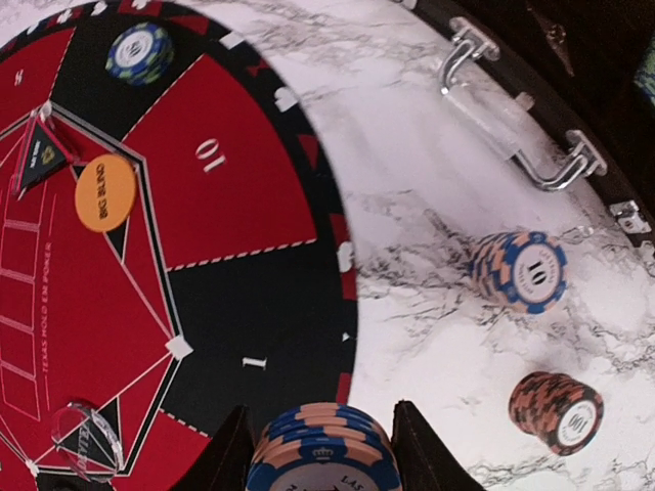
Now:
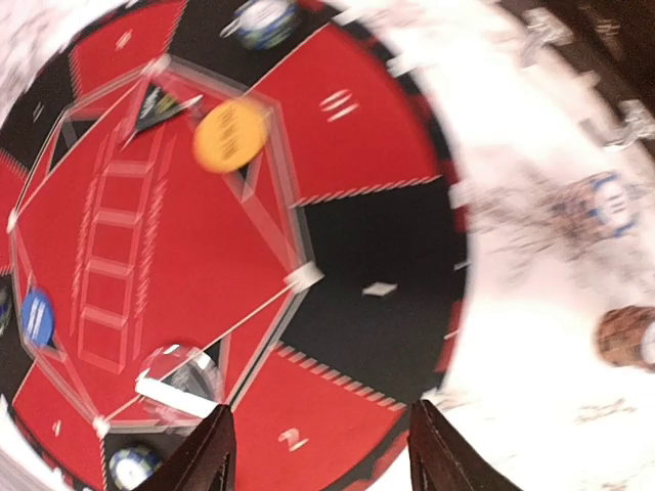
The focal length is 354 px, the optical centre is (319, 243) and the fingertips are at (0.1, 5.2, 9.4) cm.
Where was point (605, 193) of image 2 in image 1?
[521, 259]
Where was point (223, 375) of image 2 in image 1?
[120, 434]
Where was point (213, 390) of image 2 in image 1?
[111, 449]
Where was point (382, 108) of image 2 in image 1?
[263, 154]
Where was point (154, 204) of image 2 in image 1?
[46, 261]
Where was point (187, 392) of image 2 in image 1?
[91, 447]
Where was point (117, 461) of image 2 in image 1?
out of view
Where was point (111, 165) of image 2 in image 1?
[9, 218]
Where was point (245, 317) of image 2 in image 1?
[129, 383]
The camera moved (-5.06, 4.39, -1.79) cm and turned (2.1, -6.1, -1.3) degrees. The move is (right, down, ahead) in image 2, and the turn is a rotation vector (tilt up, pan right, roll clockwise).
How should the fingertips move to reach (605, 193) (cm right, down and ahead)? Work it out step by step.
Match in image 1: (521, 259)
Lens distortion: too large to triangulate
Estimated depth ≈ 16.9 cm
Right of the camera ≈ 17.8 cm
Down from the camera ≈ -3.1 cm
Offset = (right, down, depth) − fingertips = (17.8, -3.1, 16.9) − (0.1, 5.2, 9.4) = (17.7, -8.3, 7.5) cm
Would the fingertips close on that exact spot? no
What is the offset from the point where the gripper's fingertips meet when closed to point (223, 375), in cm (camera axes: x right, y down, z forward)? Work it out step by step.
Match in image 1: (120, 434)
Lens distortion: too large to triangulate
Estimated depth ≈ 21.0 cm
Right of the camera ≈ -6.1 cm
Down from the camera ≈ 8.5 cm
Offset = (right, down, depth) − fingertips = (-6.1, 8.5, 21.0) − (0.1, 5.2, 9.4) = (-6.2, 3.3, 11.6) cm
Would the fingertips close on that exact spot? no
